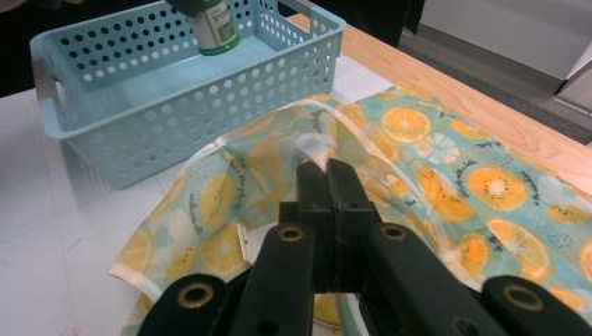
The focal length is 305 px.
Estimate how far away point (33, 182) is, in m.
0.307
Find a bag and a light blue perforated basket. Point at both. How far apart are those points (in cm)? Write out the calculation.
Bag: pixel (447, 174), depth: about 28.2 cm
Light blue perforated basket: pixel (167, 105), depth: about 26.0 cm
Gap across the image: about 25.8 cm
Depth gap = 28.2 - 26.0 = 2.2 cm
Straight-line distance = sqrt(gap across the image^2 + depth gap^2) = sqrt(25.8^2 + 2.2^2) = 25.9 cm
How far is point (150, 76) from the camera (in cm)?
42.3
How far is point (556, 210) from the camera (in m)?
0.248
